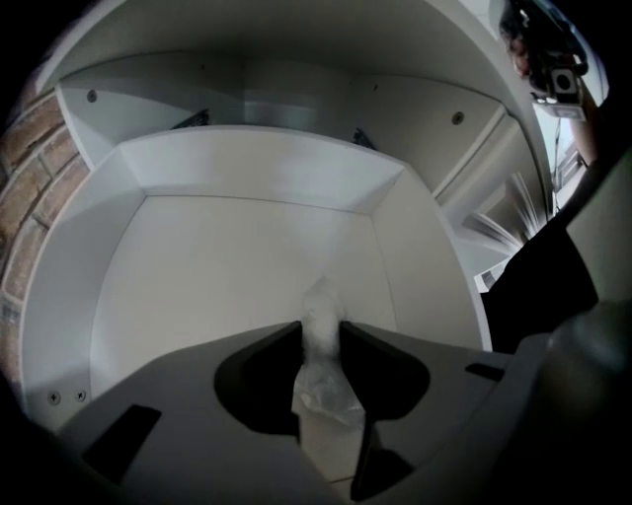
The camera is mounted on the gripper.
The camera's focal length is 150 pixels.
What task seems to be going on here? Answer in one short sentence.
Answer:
The gripper seems to be putting a crumpled, see-through item into a drawer or taking it out.
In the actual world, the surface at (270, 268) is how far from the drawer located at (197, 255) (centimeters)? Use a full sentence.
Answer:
Going straight from the surface at (270, 268) to the drawer located at (197, 255) covers 7.2 cm.
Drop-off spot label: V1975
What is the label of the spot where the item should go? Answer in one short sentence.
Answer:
The item should go to the spot labelled V1975.
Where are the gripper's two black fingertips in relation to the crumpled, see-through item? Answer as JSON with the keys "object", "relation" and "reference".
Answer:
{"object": "black fingertips", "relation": "next to, one on each side of", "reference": "crumpled see-through item"}
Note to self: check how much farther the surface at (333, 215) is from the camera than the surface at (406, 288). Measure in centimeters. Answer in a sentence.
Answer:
The distance from the camera to the surface at (333, 215) minus the distance to the surface at (406, 288) comes out to 4.1 cm.
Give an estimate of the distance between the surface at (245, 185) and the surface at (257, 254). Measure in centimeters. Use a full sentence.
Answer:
distance from the surface at (245, 185) to the surface at (257, 254) is roughly 7.6 cm
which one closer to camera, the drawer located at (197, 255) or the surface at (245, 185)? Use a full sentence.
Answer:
Between the drawer located at (197, 255) and the surface at (245, 185), the lens is nearest to the drawer located at (197, 255).
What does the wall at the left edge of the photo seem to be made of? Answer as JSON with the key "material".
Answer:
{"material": "brick"}
